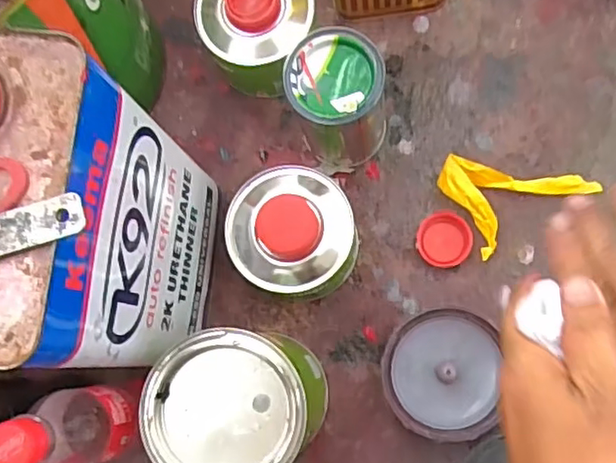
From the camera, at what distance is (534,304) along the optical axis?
29.3 cm

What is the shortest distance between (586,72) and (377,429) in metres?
0.370

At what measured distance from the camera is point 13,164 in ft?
1.028

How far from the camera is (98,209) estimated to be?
0.339 meters

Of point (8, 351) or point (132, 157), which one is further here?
point (132, 157)

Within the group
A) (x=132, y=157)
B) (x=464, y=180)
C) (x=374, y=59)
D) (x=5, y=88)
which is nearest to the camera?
(x=5, y=88)

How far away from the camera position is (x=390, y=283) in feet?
1.711

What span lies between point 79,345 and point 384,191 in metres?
0.302

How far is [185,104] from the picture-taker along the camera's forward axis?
59.1cm

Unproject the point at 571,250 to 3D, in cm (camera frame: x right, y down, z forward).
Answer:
(14.6, 1.0, 32.2)

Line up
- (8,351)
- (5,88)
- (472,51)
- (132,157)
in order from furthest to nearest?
(472,51)
(132,157)
(5,88)
(8,351)

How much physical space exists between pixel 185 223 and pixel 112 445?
16.5 cm

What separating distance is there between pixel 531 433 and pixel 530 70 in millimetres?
393

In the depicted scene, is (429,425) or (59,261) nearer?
(59,261)

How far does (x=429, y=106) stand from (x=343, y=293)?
18.8cm

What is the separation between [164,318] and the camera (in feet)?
1.428

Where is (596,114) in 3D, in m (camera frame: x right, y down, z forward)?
(0.256, -0.104, 0.527)

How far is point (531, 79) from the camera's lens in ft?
1.807

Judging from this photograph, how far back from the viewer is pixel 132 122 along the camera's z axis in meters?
0.370

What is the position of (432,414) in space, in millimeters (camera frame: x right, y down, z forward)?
(101, 149, 472)

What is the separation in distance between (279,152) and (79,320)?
28.3cm

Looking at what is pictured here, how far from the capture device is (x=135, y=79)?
1.779 feet

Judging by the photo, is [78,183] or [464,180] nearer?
[78,183]
